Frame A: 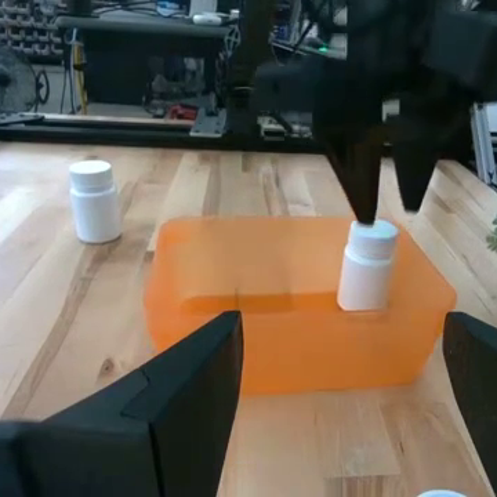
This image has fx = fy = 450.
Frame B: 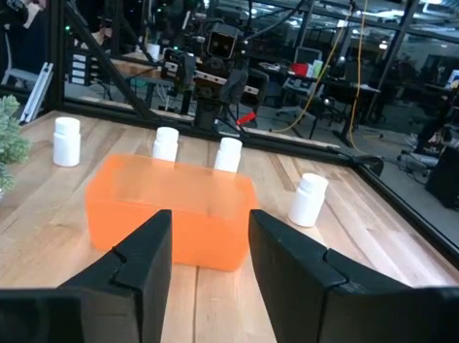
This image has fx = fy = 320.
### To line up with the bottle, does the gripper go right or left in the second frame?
left

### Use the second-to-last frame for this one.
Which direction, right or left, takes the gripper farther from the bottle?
right

